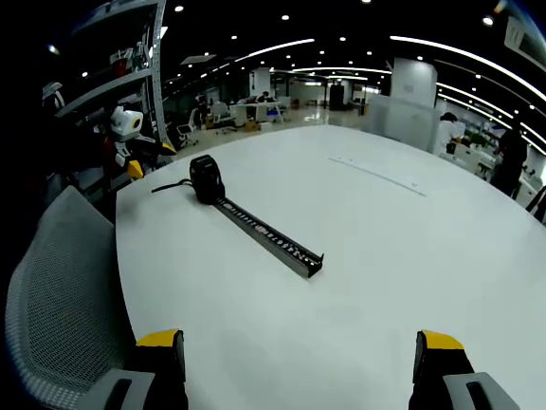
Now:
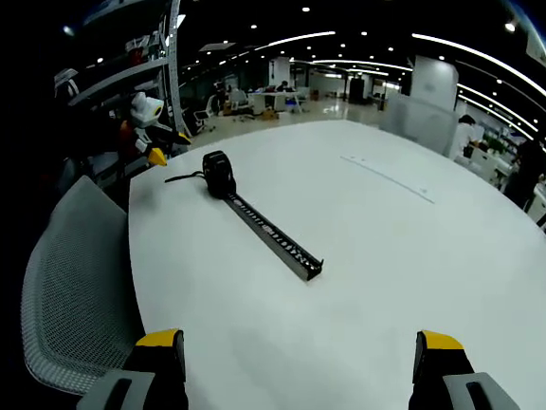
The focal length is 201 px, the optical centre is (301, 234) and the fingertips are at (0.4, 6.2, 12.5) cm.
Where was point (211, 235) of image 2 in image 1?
[203, 240]
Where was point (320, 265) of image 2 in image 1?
[320, 260]
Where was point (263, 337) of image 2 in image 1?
[261, 338]
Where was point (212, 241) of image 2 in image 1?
[204, 246]
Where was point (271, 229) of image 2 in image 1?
[265, 229]
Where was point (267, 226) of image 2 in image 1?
[261, 226]
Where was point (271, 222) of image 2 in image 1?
[264, 222]
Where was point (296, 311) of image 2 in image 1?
[298, 310]
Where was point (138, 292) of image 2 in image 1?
[128, 301]
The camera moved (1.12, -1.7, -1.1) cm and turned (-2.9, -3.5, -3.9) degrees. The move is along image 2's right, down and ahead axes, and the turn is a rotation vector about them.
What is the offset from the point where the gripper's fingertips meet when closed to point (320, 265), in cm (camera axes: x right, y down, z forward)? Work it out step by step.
Same point in image 1: (320, 260)
Lens distortion: small
With the camera's turn undone = (320, 260) rotated by (2.9, 3.5, 3.9) degrees = (331, 252)
Shift in y = 252 - 265 = -13 px
Pixels from centre = 252 - 234 = 18 px
Depth = (focal length × move down - pixels from centre × move ahead) / shift = (201 × (-1.7) - 18 × (-1.1)) / (-13) = (-341.7 - (-19.8)) / (-13) = -321.9 / (-13) = 24.8 cm
Right of the camera = (x - centre x) × depth / focal length = (320 - 301) × 24.8 / 201 = 2.3 cm
Down from the camera = (y - centre y) × depth / focal length = (265 - 234) × 24.8 / 201 = 3.8 cm
Offset = (right, down, depth) - fingertips = (2.3, 3.8, 24.8) - (0.4, 6.2, 12.5) = (1.9, -2.4, 12.3) cm
Is that point where the fingertips would close? no
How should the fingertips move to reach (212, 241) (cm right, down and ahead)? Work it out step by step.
Same point in image 1: (204, 246)
Lens distortion: too large to triangulate
Estimated depth ≈ 29.1 cm
Right of the camera ≈ -13.8 cm
Down from the camera ≈ 1.1 cm
Offset = (right, down, depth) - fingertips = (-13.8, 1.1, 29.1) - (0.4, 6.2, 12.5) = (-14.2, -5.1, 16.6) cm
Is that point where the fingertips would close? no
